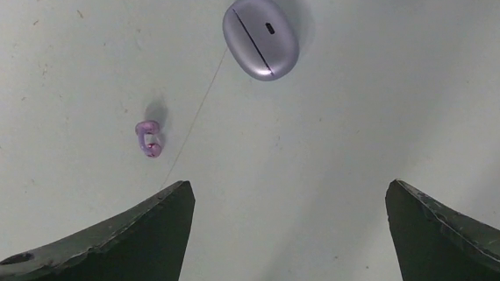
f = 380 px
Q: How far does the purple case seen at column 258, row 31 sit from the gripper fingertips?
A: roughly 15.3 cm
Q: How far is the purple earbud in front of your fingers, counting only the gripper's forward direction?
A: roughly 11.2 cm
Q: Based on this wrist cam shot, is the purple earbud left of where the TCP is now? Write 1 for yes and 0 for no.
A: 1
